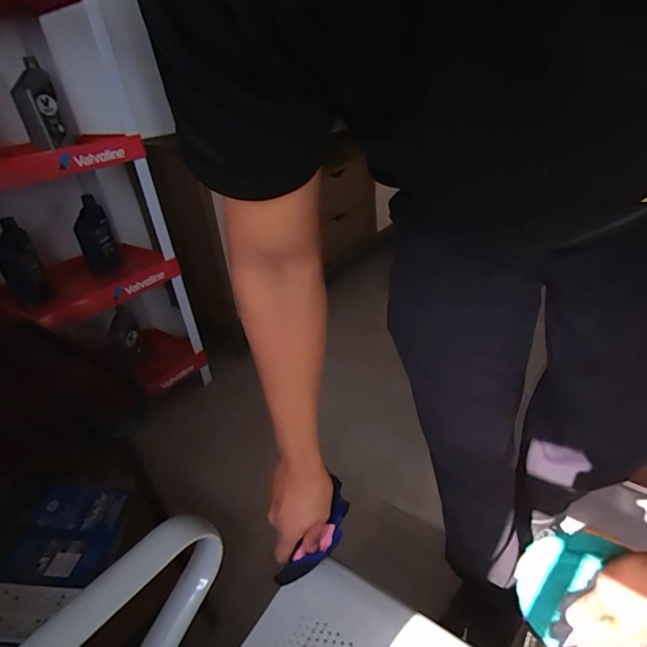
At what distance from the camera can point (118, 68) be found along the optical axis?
1066 millimetres

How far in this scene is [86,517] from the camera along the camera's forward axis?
87.0 cm

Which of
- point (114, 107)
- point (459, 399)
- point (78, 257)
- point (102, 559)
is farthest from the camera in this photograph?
point (78, 257)

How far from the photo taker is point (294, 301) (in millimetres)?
399

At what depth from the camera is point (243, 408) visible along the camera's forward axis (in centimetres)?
146.2

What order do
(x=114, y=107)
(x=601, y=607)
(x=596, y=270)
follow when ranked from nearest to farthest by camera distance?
1. (x=601, y=607)
2. (x=596, y=270)
3. (x=114, y=107)

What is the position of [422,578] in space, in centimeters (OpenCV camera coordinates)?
(21.1, 54.6, 88.3)

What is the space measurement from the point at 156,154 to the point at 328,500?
3.548 ft

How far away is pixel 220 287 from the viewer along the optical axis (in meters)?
1.452

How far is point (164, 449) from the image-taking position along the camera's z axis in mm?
1235

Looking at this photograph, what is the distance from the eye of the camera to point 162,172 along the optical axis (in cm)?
119.5

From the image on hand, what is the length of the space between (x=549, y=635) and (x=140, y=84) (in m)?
1.462

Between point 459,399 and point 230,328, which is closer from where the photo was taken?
point 459,399

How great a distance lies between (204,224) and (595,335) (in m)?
1.154

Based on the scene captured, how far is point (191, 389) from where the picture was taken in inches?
55.50

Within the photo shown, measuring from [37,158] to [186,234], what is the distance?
410 millimetres

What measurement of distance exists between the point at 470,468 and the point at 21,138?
144.2 centimetres

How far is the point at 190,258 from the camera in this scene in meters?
1.321

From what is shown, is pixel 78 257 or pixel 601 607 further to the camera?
pixel 78 257

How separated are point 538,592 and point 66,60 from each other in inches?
61.70

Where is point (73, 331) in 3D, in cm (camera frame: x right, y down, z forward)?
(-68.8, 2.1, 113.8)

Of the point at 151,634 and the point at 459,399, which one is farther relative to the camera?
the point at 459,399

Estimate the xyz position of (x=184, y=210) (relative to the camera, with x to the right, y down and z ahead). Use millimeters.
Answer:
(-427, -348, 1273)
